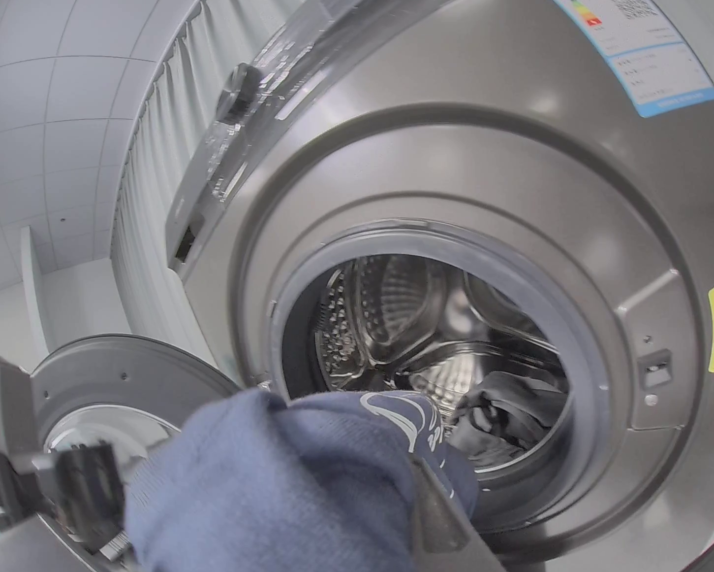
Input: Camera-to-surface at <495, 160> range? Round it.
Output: It's 13 centimetres away.
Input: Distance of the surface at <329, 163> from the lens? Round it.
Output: 19 centimetres from the camera.
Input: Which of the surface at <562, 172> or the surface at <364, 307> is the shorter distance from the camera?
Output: The nearer one is the surface at <562, 172>.
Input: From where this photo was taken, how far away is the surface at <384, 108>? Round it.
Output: The depth is 15 centimetres.
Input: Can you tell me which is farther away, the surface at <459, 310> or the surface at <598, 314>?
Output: The more distant is the surface at <459, 310>.
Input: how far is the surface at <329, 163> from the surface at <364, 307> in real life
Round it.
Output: About 40 centimetres, straight-line.
